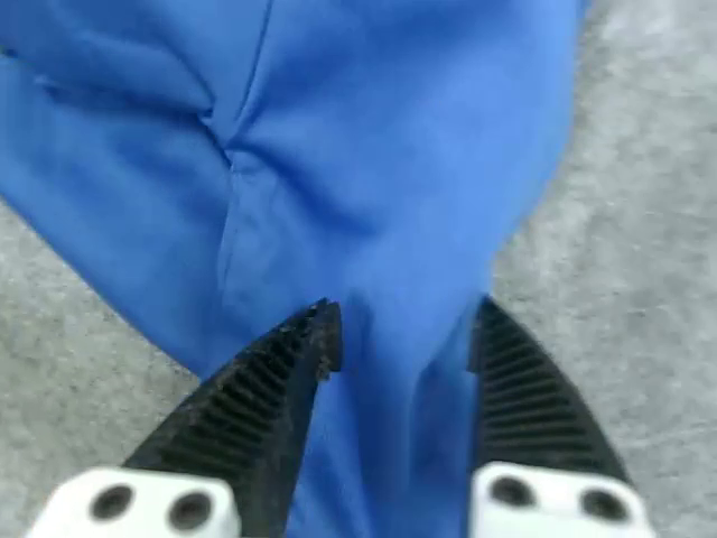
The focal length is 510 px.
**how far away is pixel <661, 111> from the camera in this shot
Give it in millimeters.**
Around 137 mm.

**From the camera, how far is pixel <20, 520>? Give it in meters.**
Around 0.214 m.

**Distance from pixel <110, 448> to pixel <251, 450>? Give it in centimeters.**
Around 13.8 cm.

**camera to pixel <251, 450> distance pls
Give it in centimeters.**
Around 8.8 cm.

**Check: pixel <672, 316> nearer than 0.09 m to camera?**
No.

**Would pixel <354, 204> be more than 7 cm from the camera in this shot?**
Yes.

